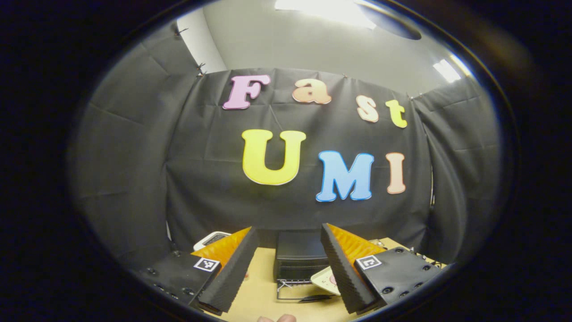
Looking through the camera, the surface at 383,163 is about seventy-six centimetres away.
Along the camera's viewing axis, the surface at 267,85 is eighty-four centimetres out.
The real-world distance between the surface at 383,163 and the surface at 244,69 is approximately one hundred twenty-seven centimetres.
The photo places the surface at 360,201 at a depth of seventy-three centimetres.
